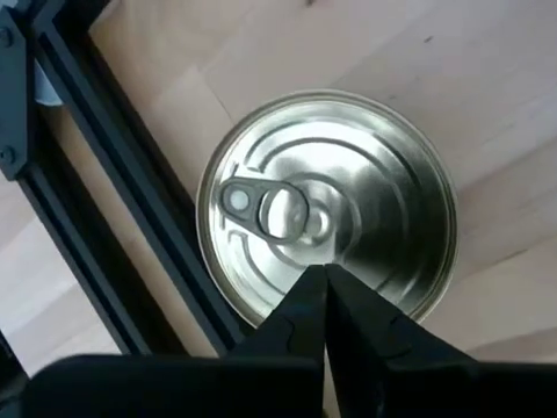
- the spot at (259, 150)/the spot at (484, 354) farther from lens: the spot at (484, 354)
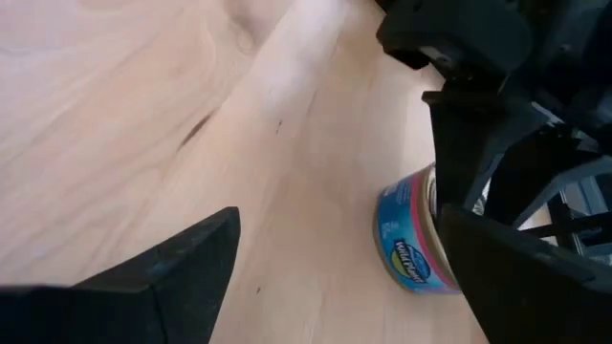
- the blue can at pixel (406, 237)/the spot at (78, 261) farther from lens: the blue can at pixel (406, 237)
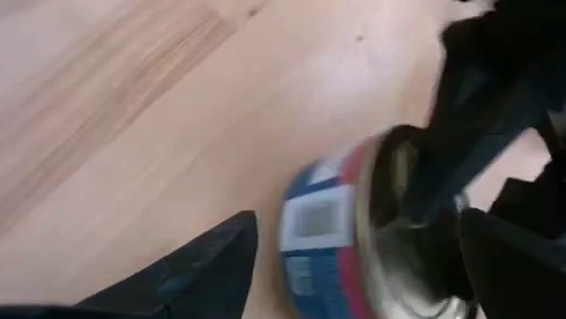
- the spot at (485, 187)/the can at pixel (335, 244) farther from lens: the spot at (485, 187)
